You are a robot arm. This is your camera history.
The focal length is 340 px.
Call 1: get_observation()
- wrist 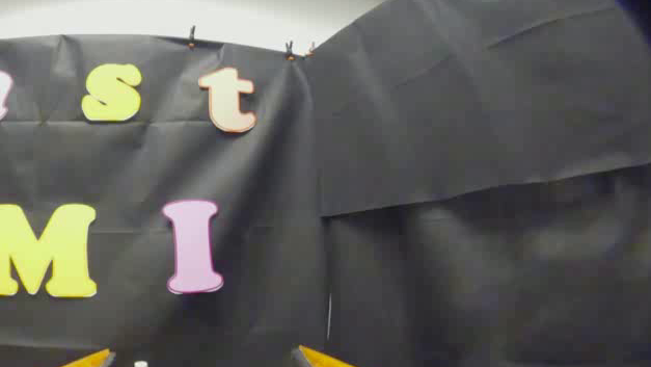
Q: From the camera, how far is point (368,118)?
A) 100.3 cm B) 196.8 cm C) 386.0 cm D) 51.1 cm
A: A
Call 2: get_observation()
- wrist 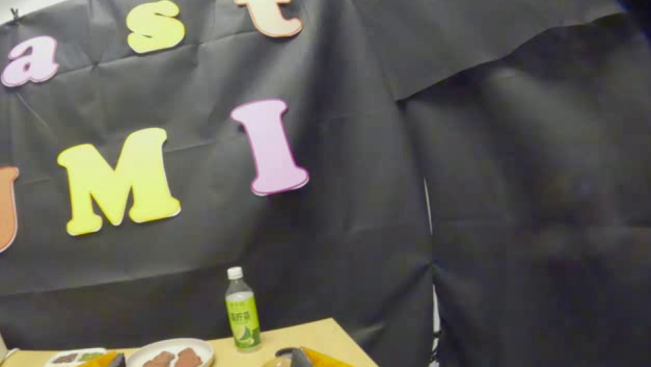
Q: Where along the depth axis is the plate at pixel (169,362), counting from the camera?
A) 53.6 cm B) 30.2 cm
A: A
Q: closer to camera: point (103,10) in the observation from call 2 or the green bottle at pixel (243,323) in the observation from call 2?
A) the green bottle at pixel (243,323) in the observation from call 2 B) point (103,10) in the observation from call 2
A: A
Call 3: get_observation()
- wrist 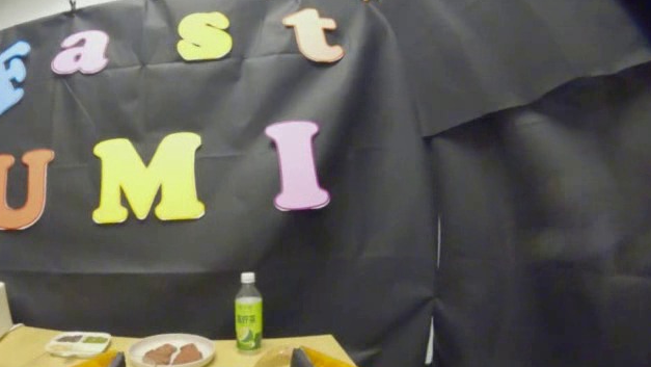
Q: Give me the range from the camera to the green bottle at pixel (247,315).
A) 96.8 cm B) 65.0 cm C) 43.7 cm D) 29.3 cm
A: B
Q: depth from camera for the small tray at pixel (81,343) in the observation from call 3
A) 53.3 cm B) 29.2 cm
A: A
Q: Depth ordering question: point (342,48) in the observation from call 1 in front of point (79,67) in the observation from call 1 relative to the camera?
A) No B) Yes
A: A
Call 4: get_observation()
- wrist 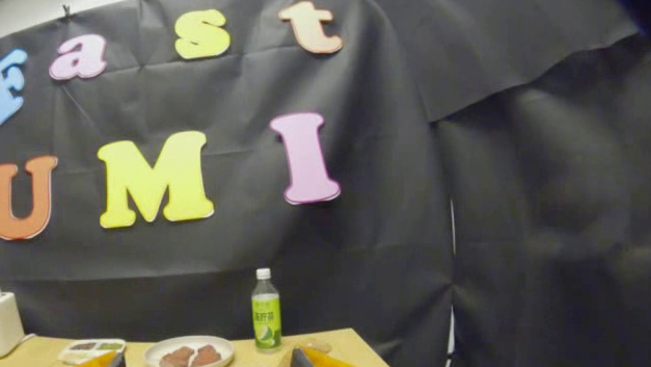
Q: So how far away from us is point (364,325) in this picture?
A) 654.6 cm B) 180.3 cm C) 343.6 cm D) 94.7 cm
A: D
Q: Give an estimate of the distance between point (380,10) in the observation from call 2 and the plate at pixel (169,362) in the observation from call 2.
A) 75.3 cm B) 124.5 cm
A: B
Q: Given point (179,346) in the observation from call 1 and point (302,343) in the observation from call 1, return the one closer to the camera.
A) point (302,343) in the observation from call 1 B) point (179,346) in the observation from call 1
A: B
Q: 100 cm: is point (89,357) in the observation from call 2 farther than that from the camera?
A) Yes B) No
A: B
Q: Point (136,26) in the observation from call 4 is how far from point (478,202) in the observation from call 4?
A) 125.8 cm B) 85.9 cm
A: A
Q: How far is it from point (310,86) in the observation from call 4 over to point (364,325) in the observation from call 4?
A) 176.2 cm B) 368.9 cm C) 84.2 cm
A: C
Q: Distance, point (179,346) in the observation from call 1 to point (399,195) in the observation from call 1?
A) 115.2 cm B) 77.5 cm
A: B
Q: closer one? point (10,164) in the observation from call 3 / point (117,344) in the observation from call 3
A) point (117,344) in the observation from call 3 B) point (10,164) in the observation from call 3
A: A
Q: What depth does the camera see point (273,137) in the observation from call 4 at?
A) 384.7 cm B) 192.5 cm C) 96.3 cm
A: C
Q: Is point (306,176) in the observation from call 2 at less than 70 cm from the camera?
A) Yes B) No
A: B
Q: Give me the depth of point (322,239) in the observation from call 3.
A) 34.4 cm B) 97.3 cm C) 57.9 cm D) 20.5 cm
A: B
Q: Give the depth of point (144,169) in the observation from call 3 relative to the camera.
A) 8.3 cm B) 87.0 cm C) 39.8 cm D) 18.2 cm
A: B
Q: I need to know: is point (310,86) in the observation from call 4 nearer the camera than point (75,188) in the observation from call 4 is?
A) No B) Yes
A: A
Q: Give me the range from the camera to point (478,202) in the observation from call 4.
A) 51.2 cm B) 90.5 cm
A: B
